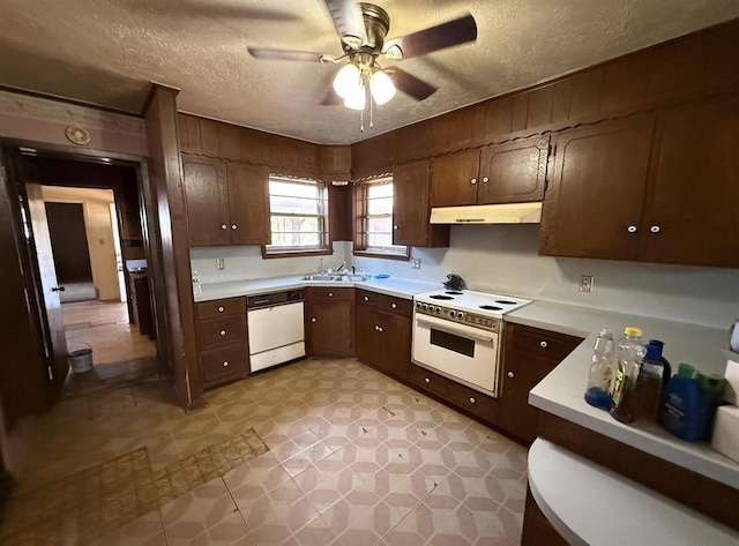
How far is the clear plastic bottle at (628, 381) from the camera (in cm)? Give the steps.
Endpoints: (634, 327), (620, 421)
Real span ≈ 30.2 cm
Span in the image = √((634 - 620)² + (421 - 327)²) = 95 px
Focal length ≈ 300 px
Distance from the camera = focal length × real span / span in the image = 300 × 30.2 / 95 = 95.4 cm
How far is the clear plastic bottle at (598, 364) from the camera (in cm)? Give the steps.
Endpoints: (604, 329), (597, 408)
Real span ≈ 28.3 cm
Span in the image = √((604 - 597)² + (408 - 329)²) = 79 px
Distance from the camera = focal length × real span / span in the image = 300 × 28.3 / 79 = 107.5 cm
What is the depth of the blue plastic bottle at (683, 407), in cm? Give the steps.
Endpoints: (682, 363), (680, 439)
Real span ≈ 22.0 cm
Span in the image = √((682 - 680)² + (439 - 363)²) = 76 px
Distance from the camera = focal length × real span / span in the image = 300 × 22.0 / 76 = 86.8 cm
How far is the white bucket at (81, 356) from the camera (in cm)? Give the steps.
Endpoints: (80, 344), (80, 373)
Real span ≈ 31.2 cm
Span in the image = 373 - 344 = 29 px
Distance from the camera = focal length × real span / span in the image = 300 × 31.2 / 29 = 322.8 cm
